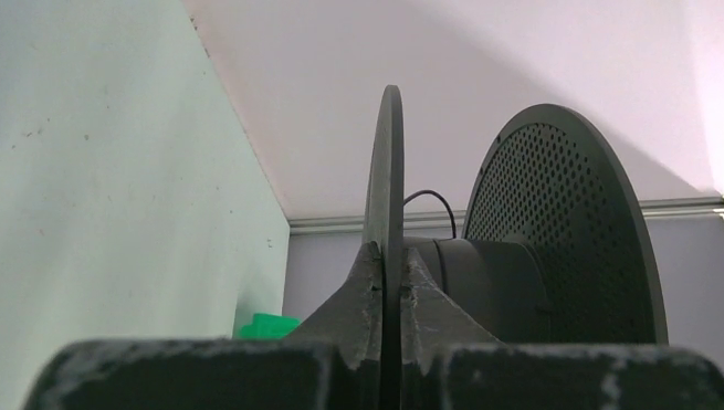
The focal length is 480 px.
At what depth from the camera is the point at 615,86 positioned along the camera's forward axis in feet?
2.31

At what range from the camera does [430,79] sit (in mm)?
697

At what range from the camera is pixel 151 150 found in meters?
0.48

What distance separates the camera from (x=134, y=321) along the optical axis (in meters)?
0.44

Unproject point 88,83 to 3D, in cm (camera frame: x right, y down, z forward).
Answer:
(-21.6, -9.7, 39.3)

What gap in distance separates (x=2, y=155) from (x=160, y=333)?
232 millimetres

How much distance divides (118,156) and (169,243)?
4.55 inches

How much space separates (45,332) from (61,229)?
0.07 m

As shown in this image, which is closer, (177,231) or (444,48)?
(177,231)

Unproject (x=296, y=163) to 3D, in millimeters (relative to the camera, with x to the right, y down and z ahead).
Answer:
(-116, -76, 877)

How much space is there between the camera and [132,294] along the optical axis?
437 mm

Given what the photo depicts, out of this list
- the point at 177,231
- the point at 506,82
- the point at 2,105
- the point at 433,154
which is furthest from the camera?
the point at 433,154

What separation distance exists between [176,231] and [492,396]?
53.3 centimetres

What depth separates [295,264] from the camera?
3.351 ft

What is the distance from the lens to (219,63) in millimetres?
676

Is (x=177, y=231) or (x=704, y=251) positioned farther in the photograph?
(x=704, y=251)

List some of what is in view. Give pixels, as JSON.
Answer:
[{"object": "thin black cable", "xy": [431, 192]}]

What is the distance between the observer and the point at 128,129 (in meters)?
0.44
